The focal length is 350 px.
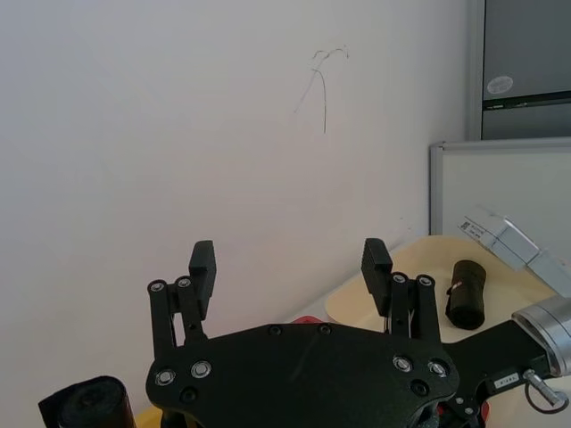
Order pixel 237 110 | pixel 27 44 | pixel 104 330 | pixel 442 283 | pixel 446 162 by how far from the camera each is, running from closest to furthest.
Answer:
pixel 27 44 < pixel 104 330 < pixel 237 110 < pixel 442 283 < pixel 446 162

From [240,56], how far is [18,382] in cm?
42.8

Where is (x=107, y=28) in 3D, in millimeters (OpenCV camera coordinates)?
(-172, -182, 338)

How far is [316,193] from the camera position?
61.5cm

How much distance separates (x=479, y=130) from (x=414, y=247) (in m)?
0.64

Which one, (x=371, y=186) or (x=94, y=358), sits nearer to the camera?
(x=94, y=358)

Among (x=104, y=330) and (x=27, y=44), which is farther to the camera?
(x=104, y=330)

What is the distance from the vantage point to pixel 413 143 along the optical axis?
0.87 m

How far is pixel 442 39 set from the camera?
0.92m

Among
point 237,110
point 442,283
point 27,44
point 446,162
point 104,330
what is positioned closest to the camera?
point 27,44

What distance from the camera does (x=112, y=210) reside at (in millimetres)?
365

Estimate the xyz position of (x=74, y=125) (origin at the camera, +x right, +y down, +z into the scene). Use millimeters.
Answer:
(-199, -86, 329)

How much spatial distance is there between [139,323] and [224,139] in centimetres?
24.5

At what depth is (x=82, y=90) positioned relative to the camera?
0.33m

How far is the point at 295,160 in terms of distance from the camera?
563 millimetres

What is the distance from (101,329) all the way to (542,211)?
3.001 feet

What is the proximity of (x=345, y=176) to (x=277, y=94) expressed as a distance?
23.0 centimetres

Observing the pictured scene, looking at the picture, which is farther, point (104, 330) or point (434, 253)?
point (434, 253)

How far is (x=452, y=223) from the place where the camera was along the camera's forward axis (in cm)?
94.6

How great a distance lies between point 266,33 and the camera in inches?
19.06

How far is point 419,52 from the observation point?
832 millimetres

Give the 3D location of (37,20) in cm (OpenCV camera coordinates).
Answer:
(-21.2, -16.8, 29.9)

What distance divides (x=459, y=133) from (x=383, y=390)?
45.64 inches
